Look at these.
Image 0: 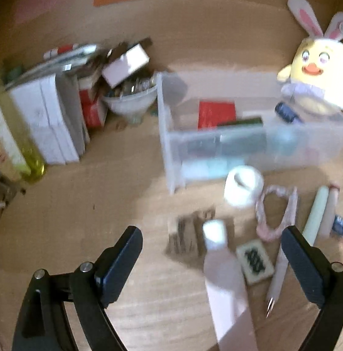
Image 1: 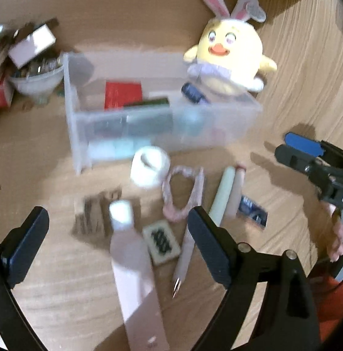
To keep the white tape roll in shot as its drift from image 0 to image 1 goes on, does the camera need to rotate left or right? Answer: left
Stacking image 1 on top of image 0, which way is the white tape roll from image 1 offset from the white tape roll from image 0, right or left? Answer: left
